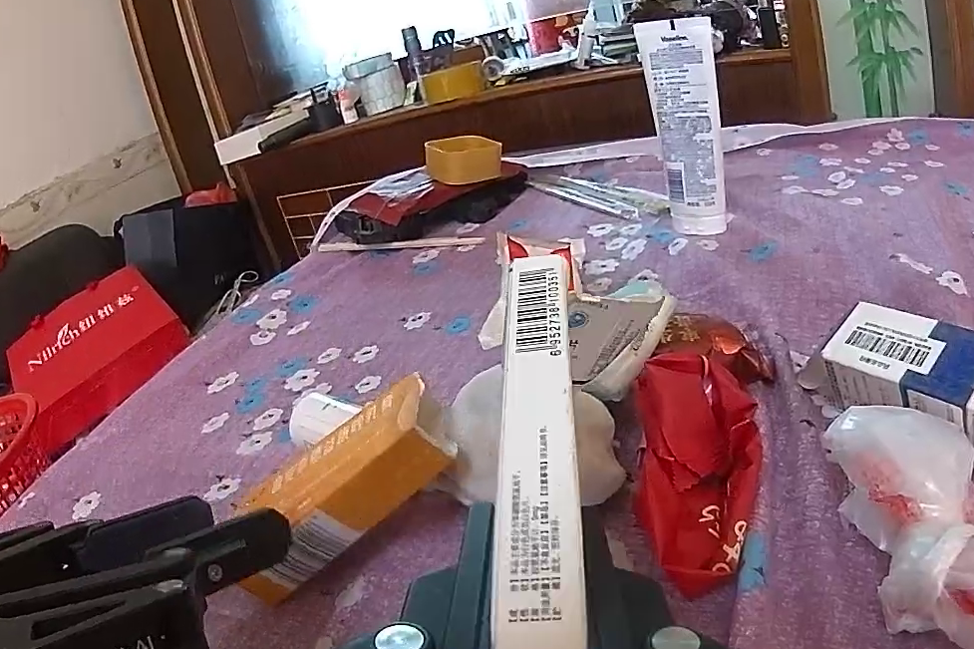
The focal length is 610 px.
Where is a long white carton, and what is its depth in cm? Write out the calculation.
Location: (537, 463)
Endpoints: (494, 499), (580, 499)
Size in pixels = 580 - 494 = 86 px
True size: about 1.4 cm
Depth = focal length * true size / size in pixels = 610 * 1.4 / 86 = 9.9 cm
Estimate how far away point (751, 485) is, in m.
0.187
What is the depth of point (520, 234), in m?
0.521
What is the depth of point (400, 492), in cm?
21.0
